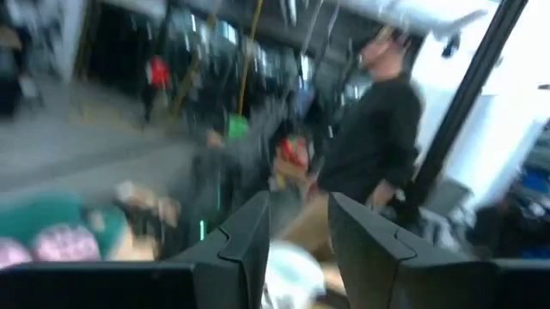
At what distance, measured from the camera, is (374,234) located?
0.229 ft

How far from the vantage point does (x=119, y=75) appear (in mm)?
4750

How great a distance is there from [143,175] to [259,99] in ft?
7.598

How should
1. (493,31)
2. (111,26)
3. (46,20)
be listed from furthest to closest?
(111,26) → (46,20) → (493,31)

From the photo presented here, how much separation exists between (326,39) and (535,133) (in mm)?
3215

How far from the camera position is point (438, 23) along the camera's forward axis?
3.823 metres

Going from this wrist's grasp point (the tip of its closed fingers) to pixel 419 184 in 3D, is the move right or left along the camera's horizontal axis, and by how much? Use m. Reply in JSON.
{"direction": "right", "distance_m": 0.319}

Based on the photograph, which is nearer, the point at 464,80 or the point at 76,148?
the point at 464,80

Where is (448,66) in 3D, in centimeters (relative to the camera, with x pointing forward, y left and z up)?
(422.4, -262.4, 139.0)

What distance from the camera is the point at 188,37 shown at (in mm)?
4485

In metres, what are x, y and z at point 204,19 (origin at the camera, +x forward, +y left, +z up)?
(4.439, 1.165, 2.213)

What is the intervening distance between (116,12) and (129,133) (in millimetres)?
2224

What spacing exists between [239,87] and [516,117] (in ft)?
13.173

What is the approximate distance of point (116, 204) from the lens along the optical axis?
0.787 meters

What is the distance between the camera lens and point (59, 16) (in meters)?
3.763

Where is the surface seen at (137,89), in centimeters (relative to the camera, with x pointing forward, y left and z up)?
(476.4, 240.4, 116.3)

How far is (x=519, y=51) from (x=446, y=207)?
2.195m

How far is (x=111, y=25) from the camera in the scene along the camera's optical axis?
4.613 metres

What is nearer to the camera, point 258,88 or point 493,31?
point 493,31

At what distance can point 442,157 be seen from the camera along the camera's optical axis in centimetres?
61.4

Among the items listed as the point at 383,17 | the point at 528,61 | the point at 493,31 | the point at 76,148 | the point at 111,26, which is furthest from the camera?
the point at 111,26

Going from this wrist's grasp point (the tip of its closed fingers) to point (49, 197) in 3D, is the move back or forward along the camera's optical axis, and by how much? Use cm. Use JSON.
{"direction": "forward", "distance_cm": 43.6}

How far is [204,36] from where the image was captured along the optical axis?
4473mm

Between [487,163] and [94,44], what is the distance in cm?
650.3

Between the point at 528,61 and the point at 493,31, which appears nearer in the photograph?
the point at 493,31

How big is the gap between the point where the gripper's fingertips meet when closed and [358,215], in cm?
3.1

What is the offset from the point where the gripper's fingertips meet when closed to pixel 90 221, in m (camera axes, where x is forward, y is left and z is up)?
(0.463, 0.396, -0.115)
